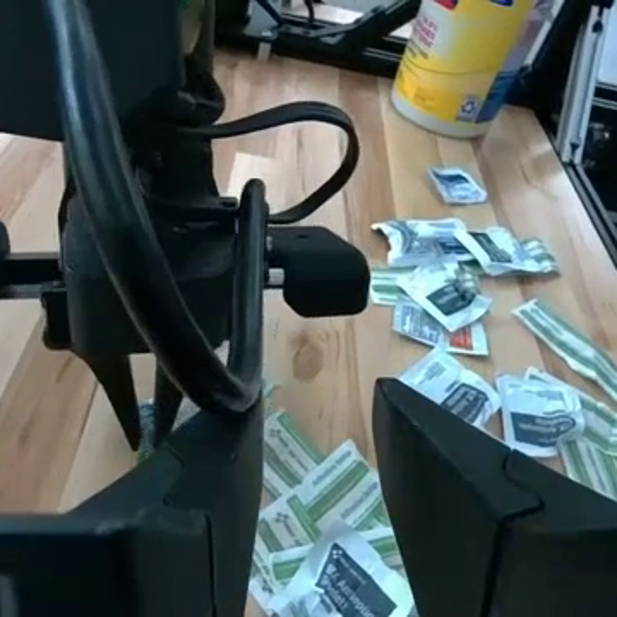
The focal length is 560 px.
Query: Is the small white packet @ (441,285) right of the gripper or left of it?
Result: Going by the photo, right.
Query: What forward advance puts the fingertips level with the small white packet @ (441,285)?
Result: About 26.2 centimeters.
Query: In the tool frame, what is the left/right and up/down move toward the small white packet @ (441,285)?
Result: You'd move 10.0 centimeters to the right and 5.5 centimeters down.
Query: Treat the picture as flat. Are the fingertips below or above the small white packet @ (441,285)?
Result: The fingertips appear below the small white packet @ (441,285) in the picture.
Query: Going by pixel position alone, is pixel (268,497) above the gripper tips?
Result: No.
